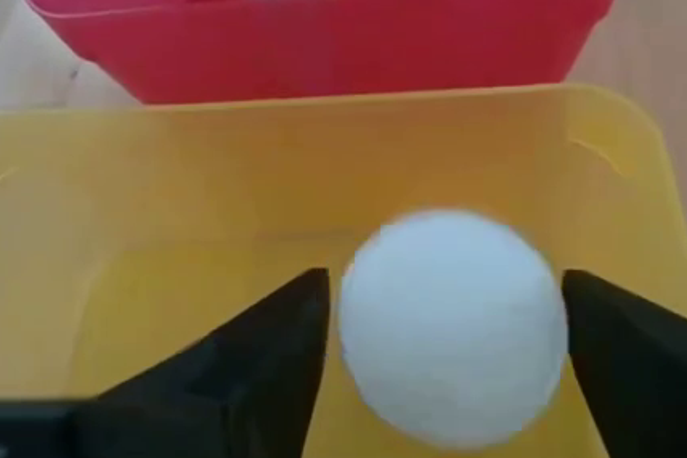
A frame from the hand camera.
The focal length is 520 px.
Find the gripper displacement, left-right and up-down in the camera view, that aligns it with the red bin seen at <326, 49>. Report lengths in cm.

3.5 cm left and 4.4 cm up.

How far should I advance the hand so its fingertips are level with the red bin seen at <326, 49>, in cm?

Approx. 7.6 cm.

